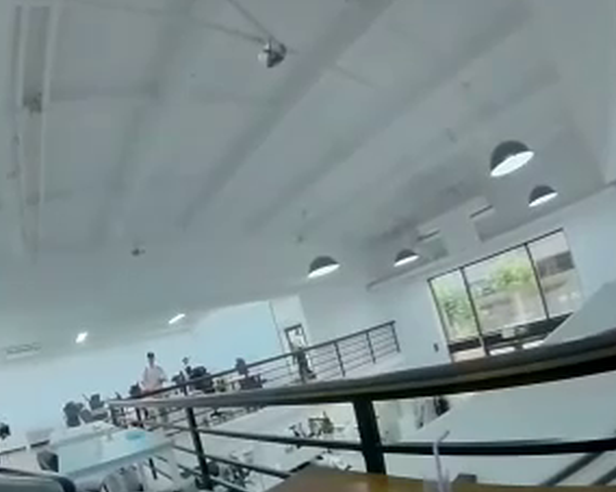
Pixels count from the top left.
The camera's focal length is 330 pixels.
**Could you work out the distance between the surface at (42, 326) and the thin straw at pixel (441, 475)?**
5.189m.

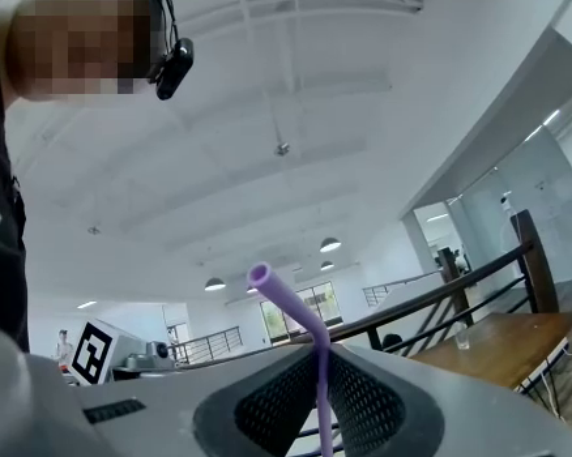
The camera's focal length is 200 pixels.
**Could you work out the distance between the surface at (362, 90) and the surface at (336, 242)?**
3.224m.

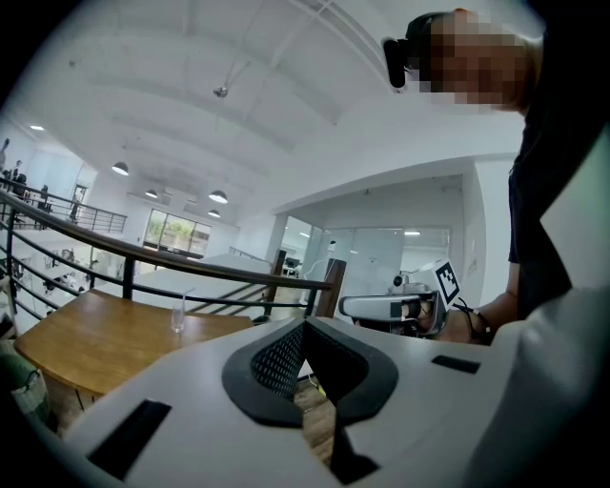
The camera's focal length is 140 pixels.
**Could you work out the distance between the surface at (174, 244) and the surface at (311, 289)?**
7.998m.

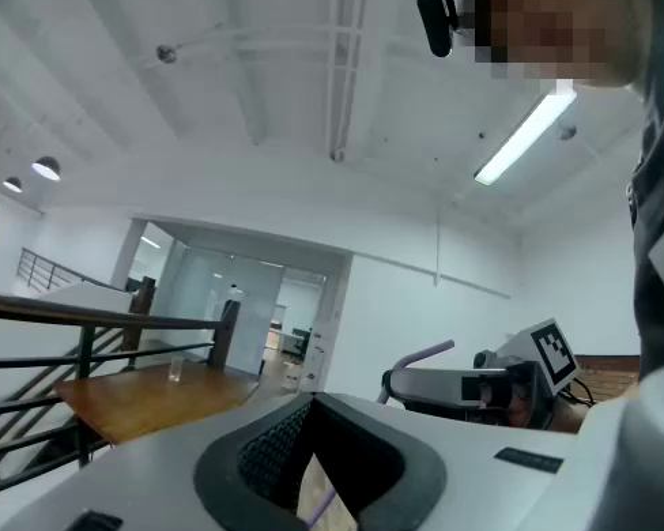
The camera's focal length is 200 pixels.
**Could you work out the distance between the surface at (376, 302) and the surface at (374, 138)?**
2.007m.

